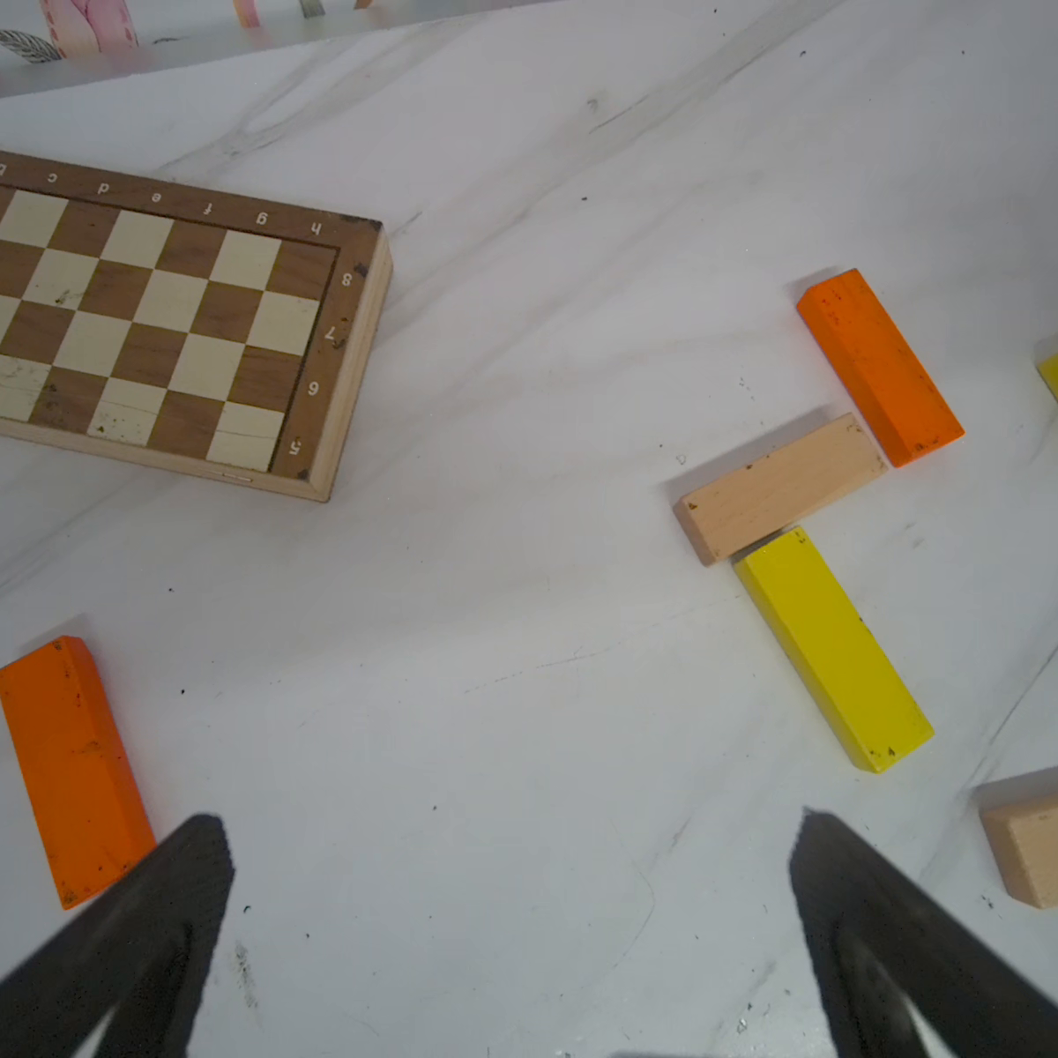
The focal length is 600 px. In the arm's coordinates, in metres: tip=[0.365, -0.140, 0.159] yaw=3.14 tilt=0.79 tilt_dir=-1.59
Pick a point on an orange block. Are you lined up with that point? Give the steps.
Orange block: pixel (69, 761)
Spot straight below the gripper: (510, 775)
Gap right in the image ≈ -0.165 m
Gap up in the image ≈ 0.006 m
Image right, in the arm's axes = (cos(yaw), sin(yaw)) = (cos(3.14), sin(3.14)) = (-1.000, 0.002)
Image up, in the arm's axes = (-sin(yaw), cos(yaw)) = (-0.002, -1.000)
Move = gap right × image right + gap up × image up = -0.165 × (-1.000, 0.002) + 0.006 × (-0.002, -1.000) = (0.165, -0.006) m
Target = tip + move = (0.365, -0.140) + (0.165, -0.006) = (0.530, -0.146) m
Length of the move = √(0.165² + (-0.006)²) = 0.165 m
Lined up (within 0.02 m)? 0.165 ≥ 0.02, so no
